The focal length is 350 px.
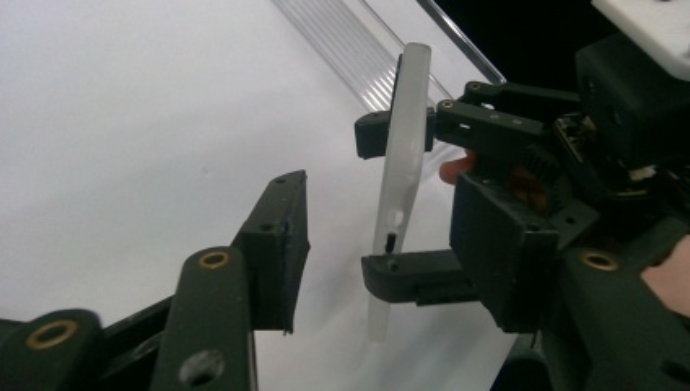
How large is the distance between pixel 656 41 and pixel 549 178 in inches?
2.37

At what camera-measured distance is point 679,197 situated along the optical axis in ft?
0.419

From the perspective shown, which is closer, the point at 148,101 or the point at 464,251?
the point at 464,251

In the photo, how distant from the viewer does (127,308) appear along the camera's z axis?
18.6 centimetres

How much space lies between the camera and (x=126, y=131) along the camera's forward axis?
0.756 feet

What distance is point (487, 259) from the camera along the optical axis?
80 millimetres

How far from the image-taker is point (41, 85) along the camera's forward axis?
0.220 meters

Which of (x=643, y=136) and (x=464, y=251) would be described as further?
(x=643, y=136)

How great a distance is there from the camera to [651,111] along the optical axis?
0.377 feet

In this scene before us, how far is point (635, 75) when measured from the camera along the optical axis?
0.123 m

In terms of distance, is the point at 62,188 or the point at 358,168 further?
the point at 358,168

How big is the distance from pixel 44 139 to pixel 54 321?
208 mm

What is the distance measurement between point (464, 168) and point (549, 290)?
12.7cm

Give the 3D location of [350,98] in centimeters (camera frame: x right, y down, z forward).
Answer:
(0.5, -9.4, 34.1)

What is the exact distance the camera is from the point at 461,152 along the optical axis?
1.239ft

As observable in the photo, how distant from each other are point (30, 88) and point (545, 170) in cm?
29.5

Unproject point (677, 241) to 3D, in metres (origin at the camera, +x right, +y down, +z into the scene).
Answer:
(0.115, 0.016, 0.121)

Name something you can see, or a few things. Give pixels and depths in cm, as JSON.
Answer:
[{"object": "case", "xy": [402, 155], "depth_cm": 10.3}]
